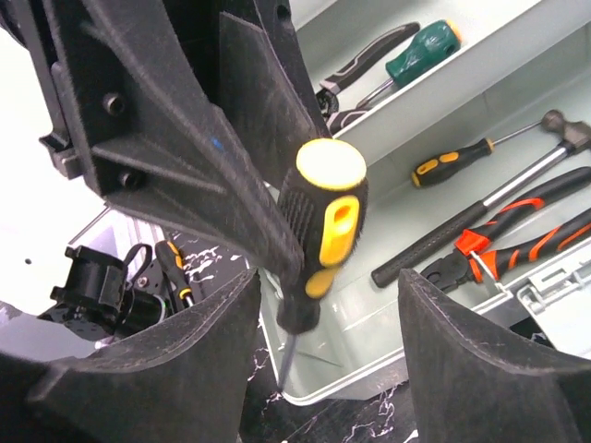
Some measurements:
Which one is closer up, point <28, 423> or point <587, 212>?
Should be point <28, 423>.
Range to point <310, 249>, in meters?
0.126 metres or so.
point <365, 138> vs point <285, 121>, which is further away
Point <365, 138> sits farther back.
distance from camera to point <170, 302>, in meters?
Estimated at 0.546 metres.
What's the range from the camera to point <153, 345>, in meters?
About 0.080 metres from the camera.
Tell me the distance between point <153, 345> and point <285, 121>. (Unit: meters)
approx 0.097 metres
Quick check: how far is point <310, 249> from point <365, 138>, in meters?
Straight line: 0.191 metres.
